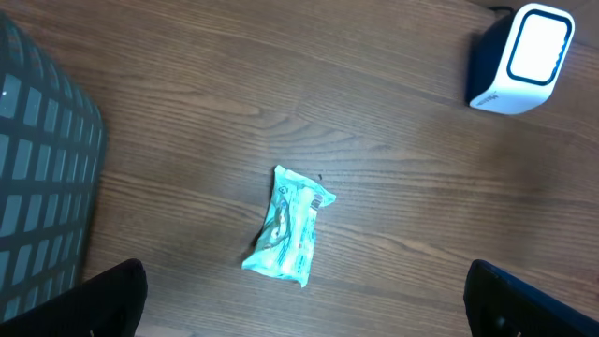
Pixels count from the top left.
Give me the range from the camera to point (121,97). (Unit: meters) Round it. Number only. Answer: 0.36
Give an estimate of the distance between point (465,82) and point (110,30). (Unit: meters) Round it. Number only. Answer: 0.49
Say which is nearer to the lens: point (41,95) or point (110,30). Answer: point (41,95)
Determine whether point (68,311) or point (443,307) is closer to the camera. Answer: point (68,311)
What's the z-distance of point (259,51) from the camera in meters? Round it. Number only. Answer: 0.40
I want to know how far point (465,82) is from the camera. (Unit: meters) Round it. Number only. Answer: 0.45
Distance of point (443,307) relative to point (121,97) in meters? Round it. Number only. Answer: 0.50
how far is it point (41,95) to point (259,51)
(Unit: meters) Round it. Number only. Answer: 0.25
